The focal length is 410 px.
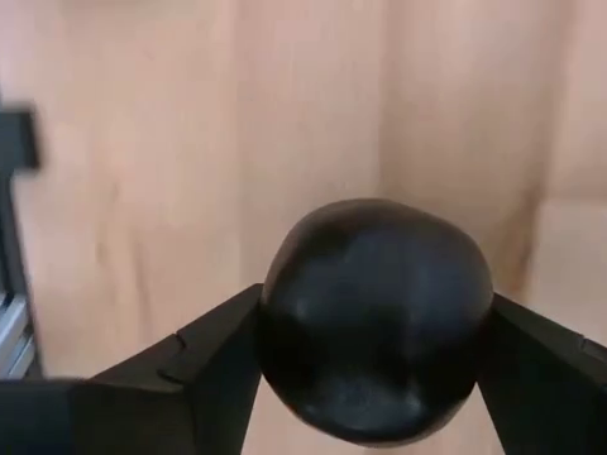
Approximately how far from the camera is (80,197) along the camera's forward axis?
0.163 meters

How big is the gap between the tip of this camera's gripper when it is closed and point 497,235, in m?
0.040

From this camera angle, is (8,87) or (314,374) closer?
(314,374)

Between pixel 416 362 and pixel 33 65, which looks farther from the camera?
pixel 33 65

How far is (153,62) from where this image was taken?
13.9 centimetres

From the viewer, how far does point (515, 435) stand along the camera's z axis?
7.6cm

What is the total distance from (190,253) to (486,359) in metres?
0.104

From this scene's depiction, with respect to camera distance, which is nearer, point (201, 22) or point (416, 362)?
point (416, 362)

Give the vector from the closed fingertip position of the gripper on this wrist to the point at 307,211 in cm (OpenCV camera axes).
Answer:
(-1.7, -2.4, 2.3)

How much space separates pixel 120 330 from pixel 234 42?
120mm

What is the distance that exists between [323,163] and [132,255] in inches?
3.33

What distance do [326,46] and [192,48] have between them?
0.045 m

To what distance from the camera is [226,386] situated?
7.5cm

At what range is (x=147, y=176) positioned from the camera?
0.491 ft

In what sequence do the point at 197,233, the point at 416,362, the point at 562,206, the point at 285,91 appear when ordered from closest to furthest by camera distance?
the point at 416,362 < the point at 562,206 < the point at 285,91 < the point at 197,233

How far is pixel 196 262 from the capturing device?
15.0 cm

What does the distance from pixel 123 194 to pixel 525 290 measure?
0.458ft

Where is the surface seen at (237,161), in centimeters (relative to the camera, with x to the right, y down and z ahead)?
(-2.1, -2.2, 13.6)

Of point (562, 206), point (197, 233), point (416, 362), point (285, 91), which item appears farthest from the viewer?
point (197, 233)

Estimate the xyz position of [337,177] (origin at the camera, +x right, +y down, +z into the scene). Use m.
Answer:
(0.010, -0.015, 0.125)

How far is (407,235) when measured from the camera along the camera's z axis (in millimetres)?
82

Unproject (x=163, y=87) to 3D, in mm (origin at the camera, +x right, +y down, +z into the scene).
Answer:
(-46, -46, 139)

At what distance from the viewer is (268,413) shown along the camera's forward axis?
0.154 meters

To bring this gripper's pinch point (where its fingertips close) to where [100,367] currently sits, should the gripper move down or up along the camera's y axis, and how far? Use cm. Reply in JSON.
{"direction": "down", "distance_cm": 4.0}

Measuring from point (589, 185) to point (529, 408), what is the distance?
0.063 metres

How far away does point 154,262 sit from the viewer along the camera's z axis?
0.515 ft

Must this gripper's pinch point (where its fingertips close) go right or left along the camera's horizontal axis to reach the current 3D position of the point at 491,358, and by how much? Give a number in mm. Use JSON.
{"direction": "right", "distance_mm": 22}
